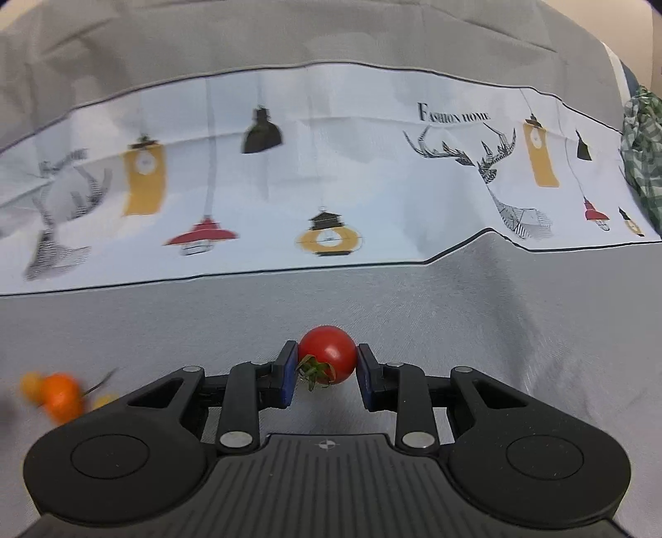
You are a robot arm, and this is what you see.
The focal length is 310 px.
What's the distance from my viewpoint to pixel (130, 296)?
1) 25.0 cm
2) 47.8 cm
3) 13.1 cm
1)
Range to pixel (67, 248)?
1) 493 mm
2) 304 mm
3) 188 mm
2)
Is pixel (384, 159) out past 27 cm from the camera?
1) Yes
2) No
1)
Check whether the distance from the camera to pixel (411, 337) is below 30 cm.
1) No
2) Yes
2)
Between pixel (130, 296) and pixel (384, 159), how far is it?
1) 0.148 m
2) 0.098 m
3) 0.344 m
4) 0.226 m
3)
